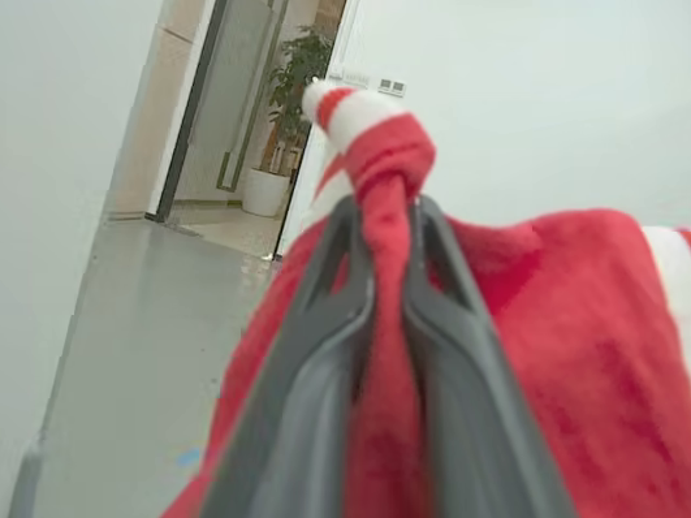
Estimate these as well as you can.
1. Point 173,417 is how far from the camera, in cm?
Around 189.1 cm.
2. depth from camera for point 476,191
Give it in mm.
Around 3266 mm.
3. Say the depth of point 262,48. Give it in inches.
Around 162.2 in.
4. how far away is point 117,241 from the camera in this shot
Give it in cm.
Around 345.3 cm.
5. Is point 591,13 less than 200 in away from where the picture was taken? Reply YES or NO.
YES.
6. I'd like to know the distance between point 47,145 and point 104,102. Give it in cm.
Around 11.7 cm.
